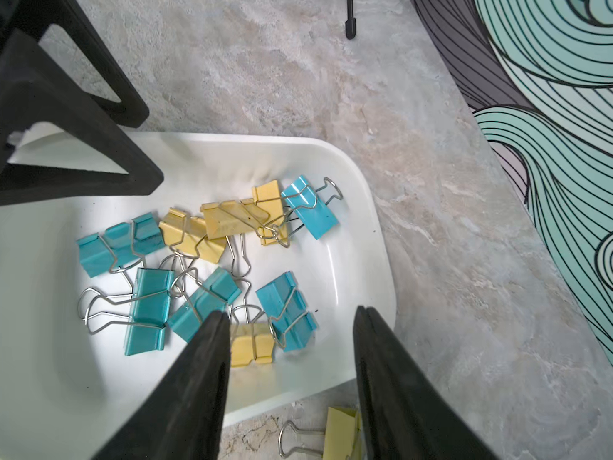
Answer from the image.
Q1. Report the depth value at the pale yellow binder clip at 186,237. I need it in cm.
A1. about 22.0 cm

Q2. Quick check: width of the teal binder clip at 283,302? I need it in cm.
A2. about 3.4 cm

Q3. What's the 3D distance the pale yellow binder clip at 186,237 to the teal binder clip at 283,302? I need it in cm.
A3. about 9.2 cm

